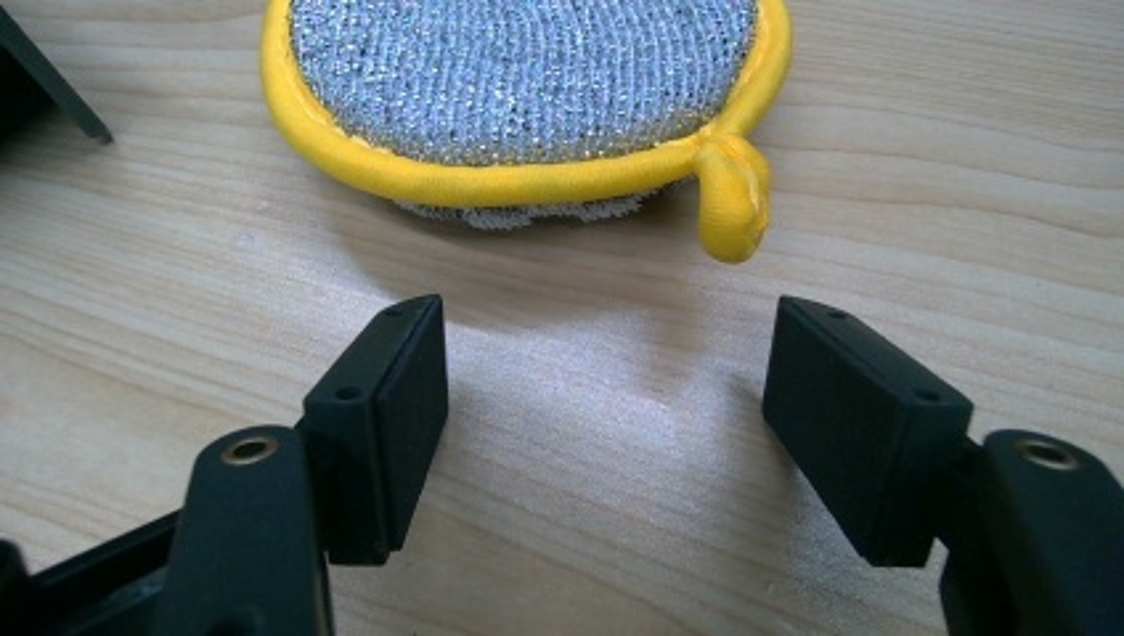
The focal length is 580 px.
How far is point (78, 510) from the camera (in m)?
0.101
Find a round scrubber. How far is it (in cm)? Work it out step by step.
Location: (502, 112)
Edge pixels: (282, 131), (746, 131)
Apparent span = 746 - 282 = 464 px
Physical span ≈ 9.0 cm
Depth = focal length * physical span / apparent span = 580 * 9.0 / 464 = 11.2 cm
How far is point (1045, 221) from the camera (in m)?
0.130
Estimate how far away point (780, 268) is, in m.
0.124
